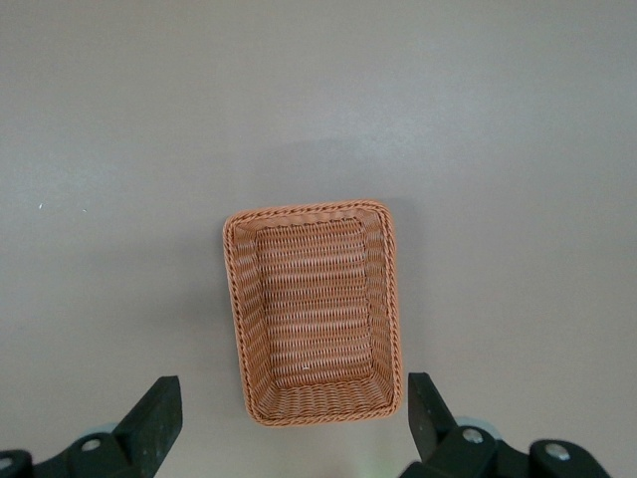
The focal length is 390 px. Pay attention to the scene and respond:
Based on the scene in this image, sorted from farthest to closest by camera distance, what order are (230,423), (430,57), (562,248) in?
(230,423)
(562,248)
(430,57)

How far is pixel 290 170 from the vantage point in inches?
23.07

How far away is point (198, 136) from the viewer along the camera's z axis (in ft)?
1.899

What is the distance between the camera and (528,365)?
2.072 ft

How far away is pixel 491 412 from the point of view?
2.117 ft

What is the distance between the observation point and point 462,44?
0.552 metres

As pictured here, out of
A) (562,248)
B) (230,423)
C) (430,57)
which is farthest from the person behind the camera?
(230,423)

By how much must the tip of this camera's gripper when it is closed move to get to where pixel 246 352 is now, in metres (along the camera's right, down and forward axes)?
(-0.101, 0.107, 0.411)

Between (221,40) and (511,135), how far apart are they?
45.0cm

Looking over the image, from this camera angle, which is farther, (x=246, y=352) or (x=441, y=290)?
(x=441, y=290)

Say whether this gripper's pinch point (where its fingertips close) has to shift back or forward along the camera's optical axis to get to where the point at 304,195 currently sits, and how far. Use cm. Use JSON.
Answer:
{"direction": "forward", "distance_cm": 42.8}

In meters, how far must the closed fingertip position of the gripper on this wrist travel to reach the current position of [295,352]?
0.482

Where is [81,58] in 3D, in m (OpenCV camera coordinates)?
(-0.354, -0.269, 0.563)

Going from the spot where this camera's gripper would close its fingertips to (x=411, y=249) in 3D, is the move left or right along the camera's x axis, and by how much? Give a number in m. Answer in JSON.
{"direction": "right", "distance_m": 0.153}

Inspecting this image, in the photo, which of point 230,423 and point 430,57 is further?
point 230,423

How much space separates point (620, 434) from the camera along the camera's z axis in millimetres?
648

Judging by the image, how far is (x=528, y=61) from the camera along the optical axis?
555 mm

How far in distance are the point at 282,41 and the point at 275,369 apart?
0.509m

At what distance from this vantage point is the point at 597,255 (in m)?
0.600

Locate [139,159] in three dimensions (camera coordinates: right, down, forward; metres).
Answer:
(-0.277, -0.123, 0.585)

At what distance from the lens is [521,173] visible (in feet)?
1.907

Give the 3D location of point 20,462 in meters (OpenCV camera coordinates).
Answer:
(-0.075, 0.055, 0.096)

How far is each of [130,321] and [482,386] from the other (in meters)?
0.591

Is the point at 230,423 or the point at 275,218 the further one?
the point at 230,423

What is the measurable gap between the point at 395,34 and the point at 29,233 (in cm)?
64.2

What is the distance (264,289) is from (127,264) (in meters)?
0.222

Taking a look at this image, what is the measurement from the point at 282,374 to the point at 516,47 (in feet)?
2.020
